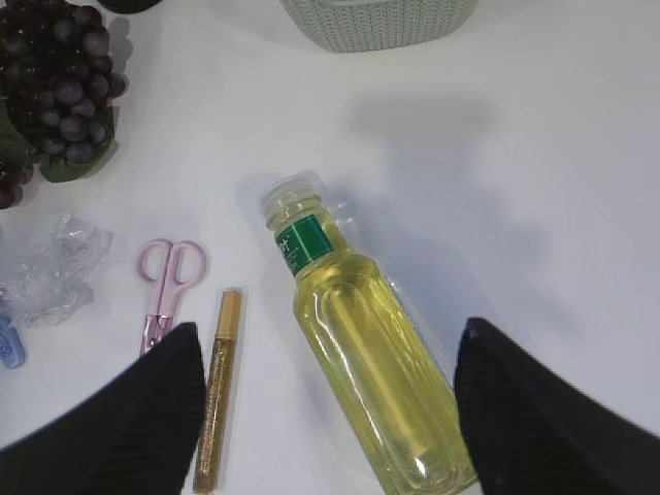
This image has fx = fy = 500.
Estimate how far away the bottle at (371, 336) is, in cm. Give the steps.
Actual span ≈ 5.7 cm
Edge pixels: (320, 362), (408, 318)
Span in pixels = √((408 − 320)² + (362 − 318)²) = 98 px
Distance from the camera = focal length × actual span / span in pixels = 500 × 5.7 / 98 = 29.1 cm
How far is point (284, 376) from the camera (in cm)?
34.1
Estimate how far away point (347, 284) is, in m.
0.295
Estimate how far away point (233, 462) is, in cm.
33.5
